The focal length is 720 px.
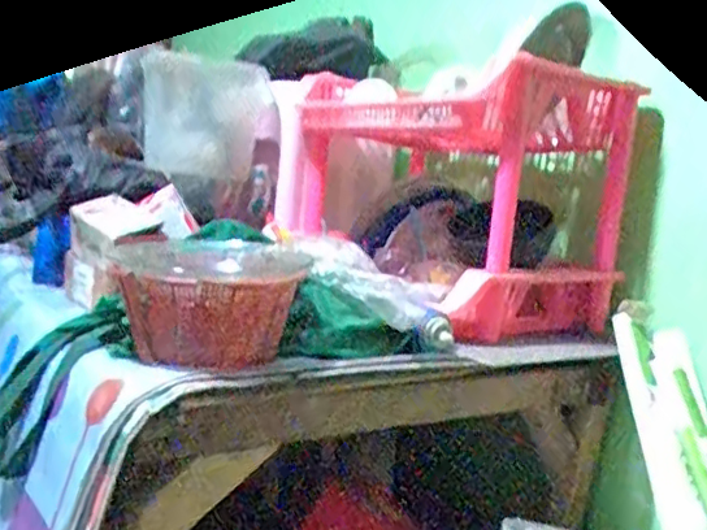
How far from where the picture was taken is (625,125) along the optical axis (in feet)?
3.26

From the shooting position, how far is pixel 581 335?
101.4 cm

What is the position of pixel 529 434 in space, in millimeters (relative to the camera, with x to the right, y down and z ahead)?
(233, 225, 961)

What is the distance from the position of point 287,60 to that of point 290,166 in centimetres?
18.7

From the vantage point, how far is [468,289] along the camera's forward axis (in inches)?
34.26

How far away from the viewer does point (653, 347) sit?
932 mm

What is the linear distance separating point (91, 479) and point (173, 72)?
0.61m

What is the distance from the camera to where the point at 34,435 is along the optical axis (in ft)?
2.38

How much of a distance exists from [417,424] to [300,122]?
0.54 metres

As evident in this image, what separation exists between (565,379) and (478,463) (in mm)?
159

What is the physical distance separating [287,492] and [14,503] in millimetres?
288

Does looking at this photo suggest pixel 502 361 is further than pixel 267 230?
No

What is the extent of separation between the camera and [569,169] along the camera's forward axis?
3.680ft

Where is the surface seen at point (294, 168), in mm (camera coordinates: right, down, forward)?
(-99, -161, 1202)

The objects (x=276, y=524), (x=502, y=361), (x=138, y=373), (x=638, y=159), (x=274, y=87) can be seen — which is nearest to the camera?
(x=138, y=373)

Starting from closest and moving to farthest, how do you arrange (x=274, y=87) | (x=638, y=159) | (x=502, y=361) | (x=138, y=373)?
(x=138, y=373) < (x=502, y=361) < (x=638, y=159) < (x=274, y=87)

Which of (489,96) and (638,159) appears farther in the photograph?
(638,159)

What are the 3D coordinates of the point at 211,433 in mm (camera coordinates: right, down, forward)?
(-134, 158, 678)

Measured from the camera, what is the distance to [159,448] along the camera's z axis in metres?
0.65

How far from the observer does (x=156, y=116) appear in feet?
3.42

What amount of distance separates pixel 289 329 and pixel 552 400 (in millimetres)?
392

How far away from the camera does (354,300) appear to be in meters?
0.81

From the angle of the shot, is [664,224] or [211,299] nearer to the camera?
[211,299]
